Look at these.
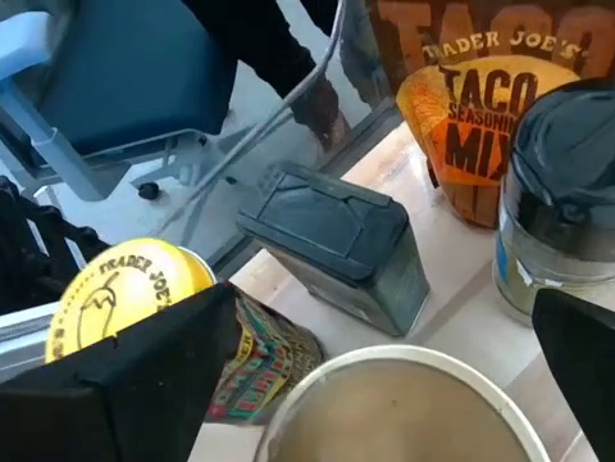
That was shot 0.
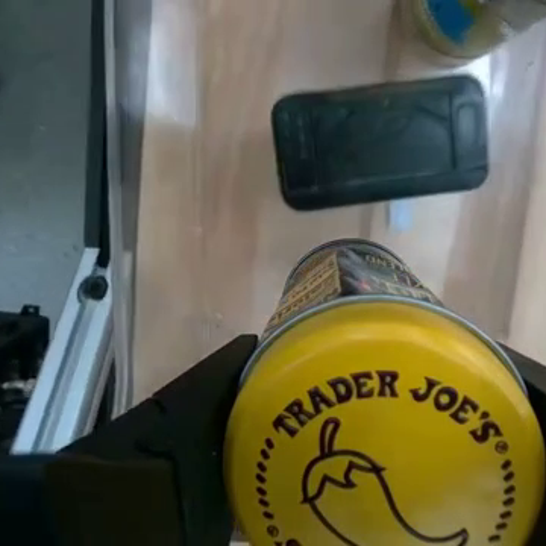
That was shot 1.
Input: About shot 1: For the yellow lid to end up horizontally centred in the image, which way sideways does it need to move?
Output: Left.
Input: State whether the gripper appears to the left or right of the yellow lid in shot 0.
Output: Right.
